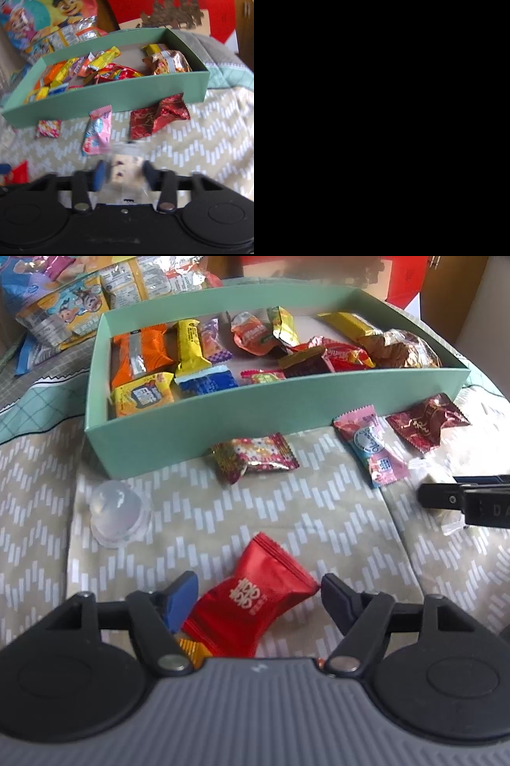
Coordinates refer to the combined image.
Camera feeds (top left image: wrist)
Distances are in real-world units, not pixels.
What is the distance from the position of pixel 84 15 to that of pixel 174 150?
0.496 m

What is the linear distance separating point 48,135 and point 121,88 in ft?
0.471

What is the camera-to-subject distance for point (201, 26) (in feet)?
1.337

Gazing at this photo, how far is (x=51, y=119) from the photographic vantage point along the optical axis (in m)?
0.235

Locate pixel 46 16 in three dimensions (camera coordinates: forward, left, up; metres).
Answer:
(0.337, 0.279, 0.390)

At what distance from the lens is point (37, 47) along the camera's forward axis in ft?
1.283

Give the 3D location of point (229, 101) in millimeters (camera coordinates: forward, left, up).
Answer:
(195, -171, 43)

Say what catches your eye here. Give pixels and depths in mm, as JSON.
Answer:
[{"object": "pale square cake", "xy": [124, 170], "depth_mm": 122}, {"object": "big shiny cartoon bag", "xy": [40, 23], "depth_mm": 344}]

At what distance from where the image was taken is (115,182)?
11.8 cm

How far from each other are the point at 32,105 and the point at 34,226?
0.221 meters

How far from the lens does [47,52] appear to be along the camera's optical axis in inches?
16.18

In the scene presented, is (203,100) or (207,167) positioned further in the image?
(203,100)

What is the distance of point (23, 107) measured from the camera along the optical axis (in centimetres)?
20.5

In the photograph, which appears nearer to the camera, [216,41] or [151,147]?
[151,147]

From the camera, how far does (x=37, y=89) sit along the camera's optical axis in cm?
31.6

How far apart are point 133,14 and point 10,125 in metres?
0.512

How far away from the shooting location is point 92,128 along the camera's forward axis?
199mm

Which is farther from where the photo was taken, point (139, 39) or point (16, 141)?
point (139, 39)
